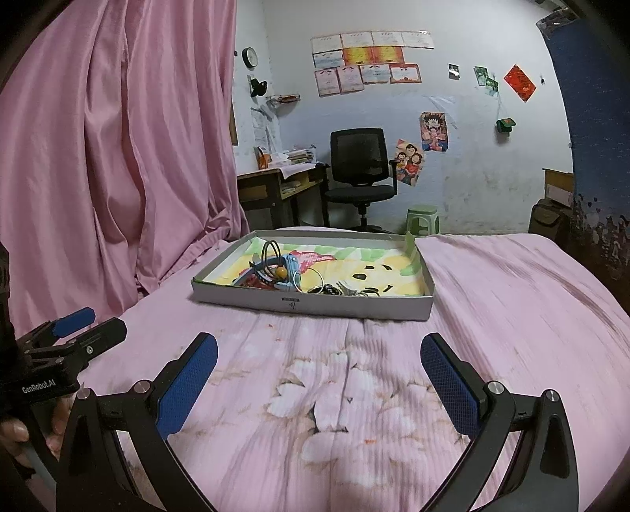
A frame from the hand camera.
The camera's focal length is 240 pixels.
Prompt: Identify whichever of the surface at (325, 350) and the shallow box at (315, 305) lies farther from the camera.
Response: The shallow box at (315, 305) is farther.

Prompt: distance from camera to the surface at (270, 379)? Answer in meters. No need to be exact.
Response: I'd estimate 0.21 meters.

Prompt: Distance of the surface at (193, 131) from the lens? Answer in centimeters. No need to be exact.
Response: Around 79 centimeters.

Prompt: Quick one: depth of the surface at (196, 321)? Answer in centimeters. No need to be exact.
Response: I'd estimate 29 centimeters.

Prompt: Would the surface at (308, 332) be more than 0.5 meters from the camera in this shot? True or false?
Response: False

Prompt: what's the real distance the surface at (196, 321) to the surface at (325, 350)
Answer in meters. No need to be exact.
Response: approx 0.18 meters

